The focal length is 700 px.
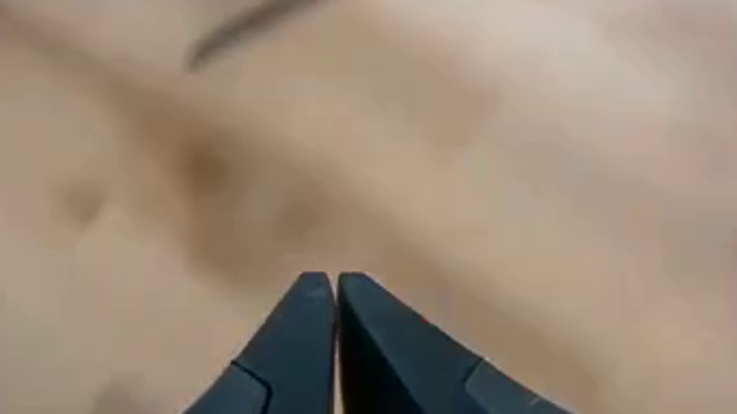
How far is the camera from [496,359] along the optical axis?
0.236 metres

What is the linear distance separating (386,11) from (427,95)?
1.64 inches

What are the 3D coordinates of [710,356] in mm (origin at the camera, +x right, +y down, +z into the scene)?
(109, 48, 242)

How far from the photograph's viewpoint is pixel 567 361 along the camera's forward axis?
237 millimetres

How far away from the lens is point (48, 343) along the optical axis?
224mm

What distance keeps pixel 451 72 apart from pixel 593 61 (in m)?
0.055

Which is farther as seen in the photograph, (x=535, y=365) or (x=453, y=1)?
(x=453, y=1)

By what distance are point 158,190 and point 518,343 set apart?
13.5cm

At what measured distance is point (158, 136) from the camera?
0.840 ft

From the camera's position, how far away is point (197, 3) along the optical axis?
28.1 cm

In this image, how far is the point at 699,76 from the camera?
0.925ft

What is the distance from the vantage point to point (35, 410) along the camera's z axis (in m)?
0.216

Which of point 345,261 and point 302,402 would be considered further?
point 345,261

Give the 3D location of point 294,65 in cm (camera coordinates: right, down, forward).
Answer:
(-3.0, -5.5, 27.2)

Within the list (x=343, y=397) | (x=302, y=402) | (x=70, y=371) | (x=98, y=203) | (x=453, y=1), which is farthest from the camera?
(x=453, y=1)

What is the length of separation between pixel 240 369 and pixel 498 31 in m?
0.238

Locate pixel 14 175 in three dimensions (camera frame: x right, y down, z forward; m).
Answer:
(-0.134, -0.012, 0.249)

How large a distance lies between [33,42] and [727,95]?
0.896 ft

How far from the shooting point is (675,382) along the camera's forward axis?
23.7 centimetres

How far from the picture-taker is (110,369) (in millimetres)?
223

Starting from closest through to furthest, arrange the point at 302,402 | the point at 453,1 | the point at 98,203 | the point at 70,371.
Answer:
the point at 302,402
the point at 70,371
the point at 98,203
the point at 453,1

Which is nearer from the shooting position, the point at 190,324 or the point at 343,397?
the point at 343,397

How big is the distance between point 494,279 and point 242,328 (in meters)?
0.087
